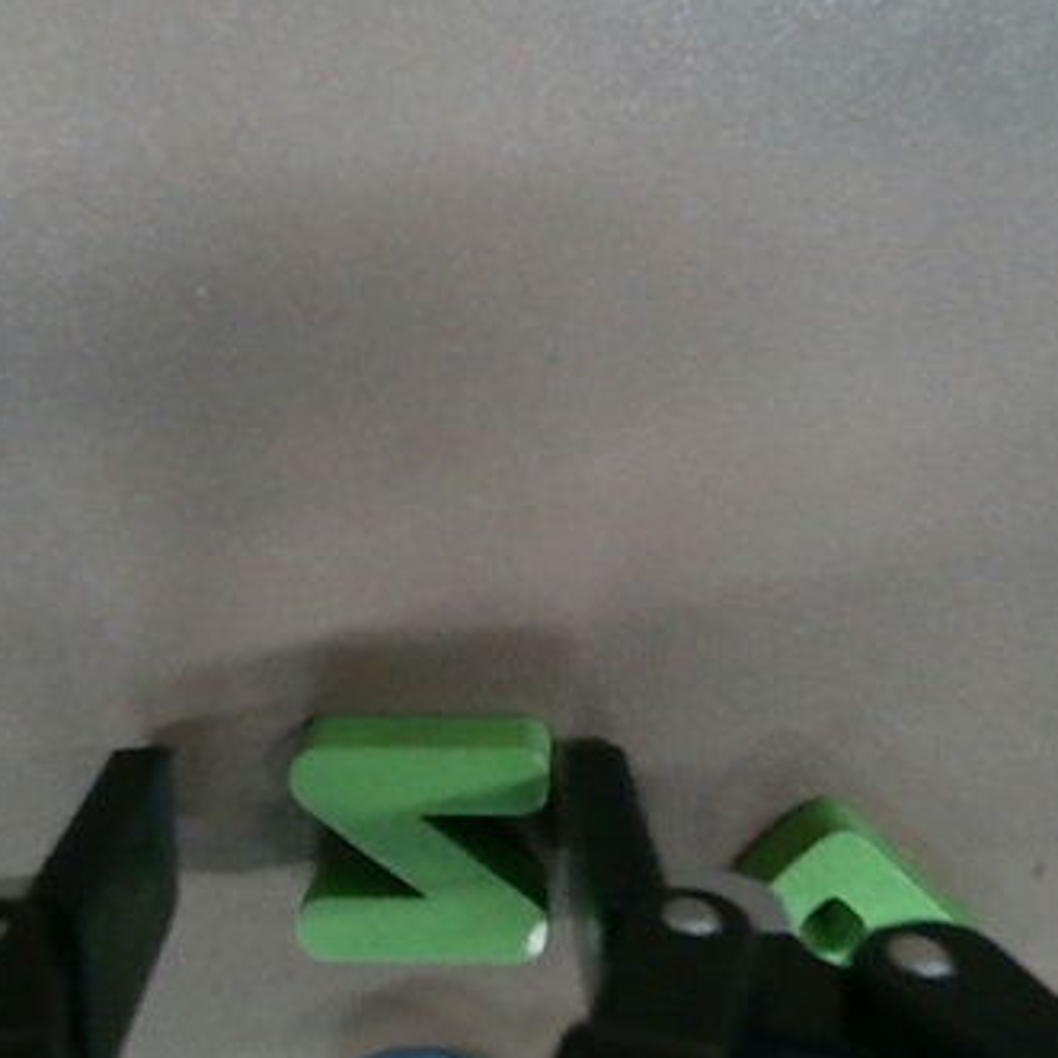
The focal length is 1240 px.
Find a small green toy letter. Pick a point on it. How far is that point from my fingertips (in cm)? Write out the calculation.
Where the fingertips would meet: at (366, 807), depth ≈ 16.4 cm
Small green toy letter: at (429, 877), depth ≈ 15.3 cm
Ahead = object depth − fingertip depth = 15.3 − 16.4 = -1.1 cm
Right of the fingertips ≈ 0.9 cm
Down from the fingertips ≈ 0.5 cm
Total distance = √(ahead² + right² + down²) = √((-1.1)² + 0.9² + 0.5²) = 1.5 cm
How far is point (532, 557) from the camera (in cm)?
15.1
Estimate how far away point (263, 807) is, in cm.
15.9
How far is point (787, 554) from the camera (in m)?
0.150
